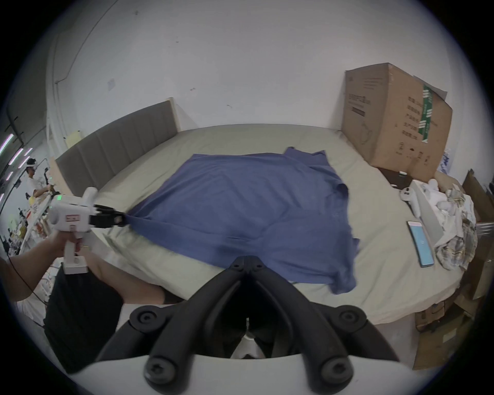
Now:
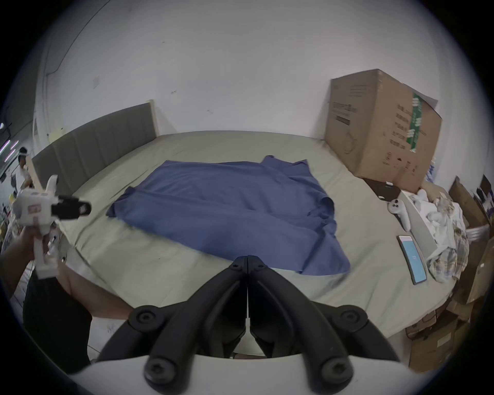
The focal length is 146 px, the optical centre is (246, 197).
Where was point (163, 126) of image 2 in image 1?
[184, 122]
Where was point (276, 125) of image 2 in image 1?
[295, 117]
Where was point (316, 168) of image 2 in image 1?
[333, 157]
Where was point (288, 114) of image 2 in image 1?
[305, 106]
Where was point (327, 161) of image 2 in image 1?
[344, 151]
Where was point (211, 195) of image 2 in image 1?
[241, 183]
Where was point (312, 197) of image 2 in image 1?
[330, 184]
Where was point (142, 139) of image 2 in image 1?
[164, 135]
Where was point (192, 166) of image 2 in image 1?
[219, 158]
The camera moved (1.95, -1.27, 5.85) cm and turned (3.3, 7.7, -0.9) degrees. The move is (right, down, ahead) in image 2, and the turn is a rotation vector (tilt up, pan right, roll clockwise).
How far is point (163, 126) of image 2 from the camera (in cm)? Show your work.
Match in image 1: (184, 122)
Lens distortion: too large to triangulate
Depth by eye ≈ 116.0 cm
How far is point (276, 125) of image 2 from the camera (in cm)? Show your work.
Match in image 1: (295, 117)
Lens distortion: too large to triangulate
Depth by eye ≈ 103.1 cm
